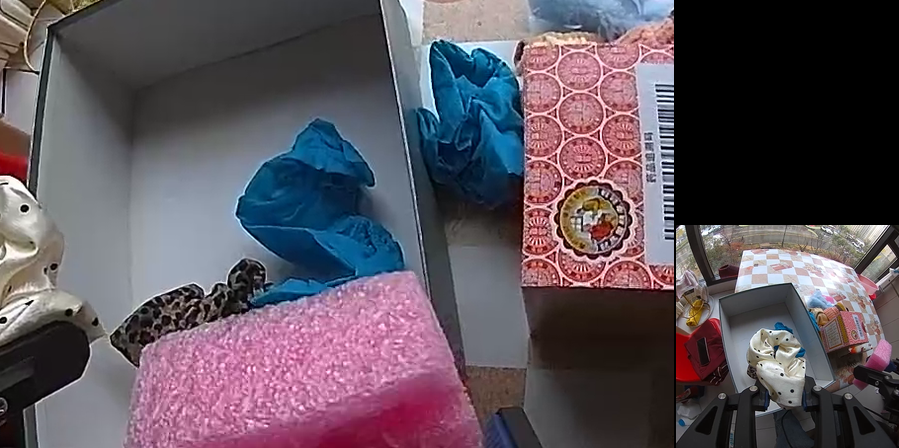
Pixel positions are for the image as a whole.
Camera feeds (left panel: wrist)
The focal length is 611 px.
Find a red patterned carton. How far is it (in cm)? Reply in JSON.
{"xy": [648, 173], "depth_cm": 15.7}
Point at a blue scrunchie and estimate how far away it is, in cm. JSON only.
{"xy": [312, 212], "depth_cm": 32.5}
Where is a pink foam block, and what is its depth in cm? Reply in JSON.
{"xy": [312, 429], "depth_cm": 7.7}
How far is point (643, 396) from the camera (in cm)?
27.8
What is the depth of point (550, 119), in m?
0.171
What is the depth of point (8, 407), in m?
0.138
